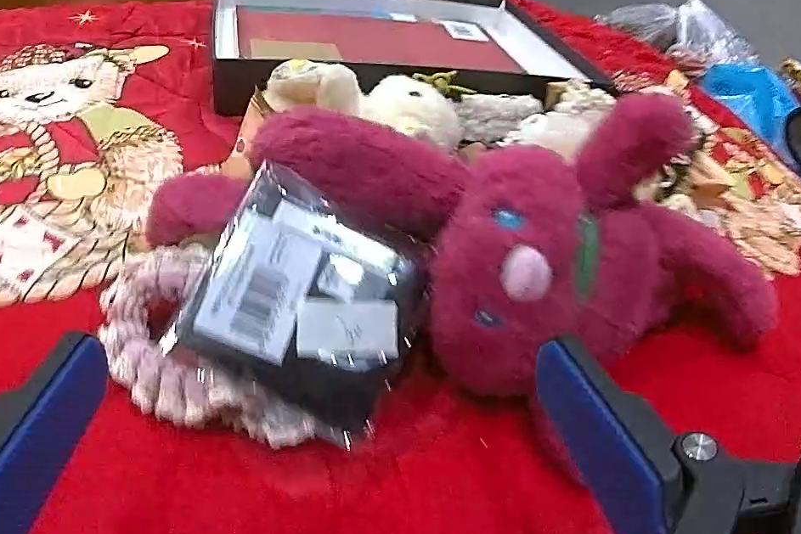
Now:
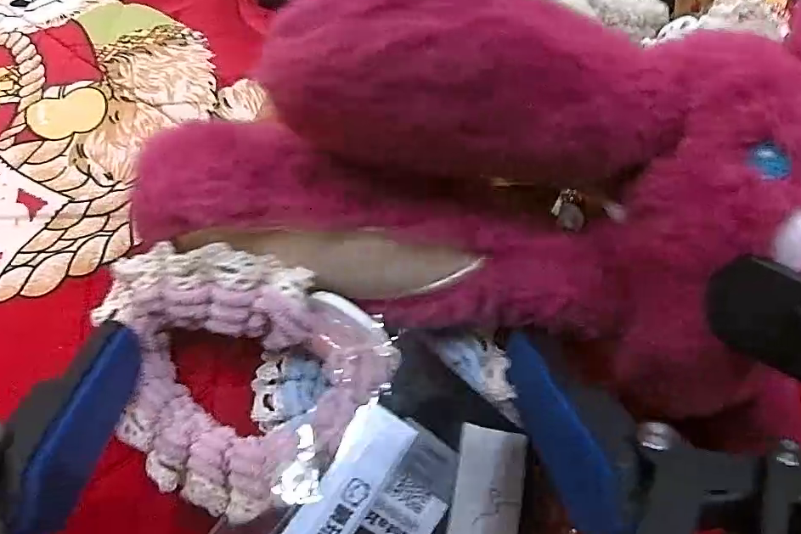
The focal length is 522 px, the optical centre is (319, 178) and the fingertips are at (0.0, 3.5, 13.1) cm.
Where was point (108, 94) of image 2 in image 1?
[106, 173]
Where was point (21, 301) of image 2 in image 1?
[47, 303]
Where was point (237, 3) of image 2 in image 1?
[199, 111]
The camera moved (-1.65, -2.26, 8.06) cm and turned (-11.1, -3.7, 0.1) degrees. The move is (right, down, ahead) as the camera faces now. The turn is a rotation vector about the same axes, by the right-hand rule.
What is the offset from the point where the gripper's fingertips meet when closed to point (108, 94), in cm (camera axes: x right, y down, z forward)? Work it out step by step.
In image 1: (106, 173)
Lens distortion: small
Without the rotation = (106, 173) rotated by (11.1, 3.7, -0.1) degrees = (140, 72)
Parallax in x = 140 − 108 = 32 px
Pixels from centre = 140 − 319 = -179 px
Depth = (focal length × move right − pixels from centre × move ahead) ÷ parallax = (522 × (-1.65) − (-179) × 8.06) ÷ 32 = (-861.3 − (-1442.74)) ÷ 32 = 581.44 ÷ 32 = 18.2 cm
Right of the camera ≈ -7.8 cm
Down from the camera ≈ -3.1 cm
From the fingertips = (right, down, depth) − fingertips = (-7.8, -3.1, 18.2) − (0.0, 3.5, 13.1) = (-7.8, -6.6, 5.1) cm
Would closing now pinch that exact spot? no
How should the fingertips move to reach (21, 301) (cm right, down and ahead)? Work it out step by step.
In image 1: (47, 303)
Lens distortion: noticeable, but triangulation still works here
Without the rotation = (47, 303) rotated by (11.1, 3.7, -0.1) degrees = (95, 198)
Parallax in y = 198 − 301 = -103 px
Pixels from centre = 198 − 178 = 20 px
Depth = (focal length × move down − pixels from centre × move ahead) ÷ parallax = (522 × (-2.26) − 20 × 8.06) ÷ (-103) = (-1179.72 − 161.2) ÷ (-103) = -1340.92 ÷ (-103) = 13.0 cm
Right of the camera ≈ -8.6 cm
Down from the camera ≈ 3.5 cm
From the fingertips = (right, down, depth) − fingertips = (-8.6, 3.5, 13.0) − (0.0, 3.5, 13.1) = (-8.6, 0.0, -0.1) cm
Would closing now pinch that exact spot? no
